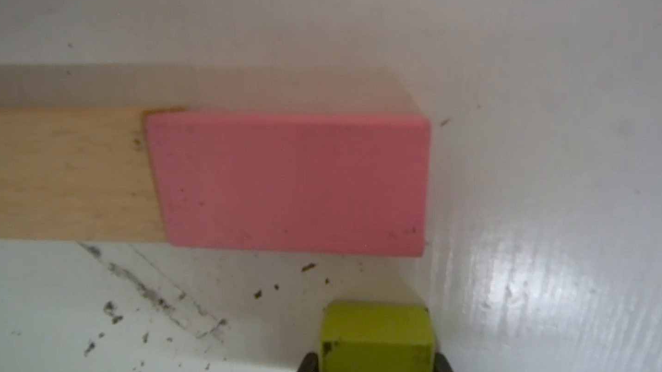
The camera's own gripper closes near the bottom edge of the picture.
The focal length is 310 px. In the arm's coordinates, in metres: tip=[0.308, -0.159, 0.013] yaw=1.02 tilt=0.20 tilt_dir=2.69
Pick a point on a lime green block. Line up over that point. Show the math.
Lime green block: at (375, 369)
Going straight down, the gripper lands at: (376, 369)
Gap right in the picture ≈ 0.001 m
Gap up in the picture ≈ 0.014 m
Picture right, in the arm's axes = (cos(yaw), sin(yaw)) = (cos(1.02), sin(1.02)) = (0.523, 0.852)
Picture up, in the arm's axes = (-sin(yaw), cos(yaw)) = (-0.852, 0.523)
Move = gap right × picture right + gap up × picture up = 0.001 × (0.523, 0.852) + 0.014 × (-0.852, 0.523) = (-0.011, 0.008) m
New position = tip + move = (0.308, -0.159) + (-0.011, 0.008) = (0.297, -0.151) m
Distance to move = √((-0.011)² + 0.008²) = 0.014 m
Lined up before the move (within 0.02 m)? 0.014 < 0.02, so yes
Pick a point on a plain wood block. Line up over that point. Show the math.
Plain wood block: at (44, 173)
Going straight down, the gripper lands at: (376, 369)
Gap right in the picture ≈ -0.074 m
Gap up in the picture ≈ 0.060 m
Picture right, in the arm's axes = (cos(yaw), sin(yaw)) = (cos(1.02), sin(1.02)) = (0.523, 0.852)
Picture up, in the arm's axes = (-sin(yaw), cos(yaw)) = (-0.852, 0.523)
Move = gap right × picture right + gap up × picture up = -0.074 × (0.523, 0.852) + 0.060 × (-0.852, 0.523) = (-0.090, -0.032) m
New position = tip + move = (0.308, -0.159) + (-0.090, -0.032) = (0.218, -0.191) m
Distance to move = √((-0.090)² + (-0.032)²) = 0.096 m
Lined up before the move (within 0.02 m)? 0.096 ≥ 0.02, so no
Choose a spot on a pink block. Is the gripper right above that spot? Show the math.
Pink block: at (289, 187)
Going straight down, the gripper lands at: (376, 369)
Gap right in the picture ≈ -0.018 m
Gap up in the picture ≈ 0.058 m
Picture right, in the arm's axes = (cos(yaw), sin(yaw)) = (cos(1.02), sin(1.02)) = (0.523, 0.852)
Picture up, in the arm's axes = (-sin(yaw), cos(yaw)) = (-0.852, 0.523)
Move = gap right × picture right + gap up × picture up = -0.018 × (0.523, 0.852) + 0.058 × (-0.852, 0.523) = (-0.059, 0.015) m
New position = tip + move = (0.308, -0.159) + (-0.059, 0.015) = (0.249, -0.144) m
Distance to move = √((-0.059)² + 0.015²) = 0.061 m
Lined up (within 0.02 m)? 0.061 ≥ 0.02, so no
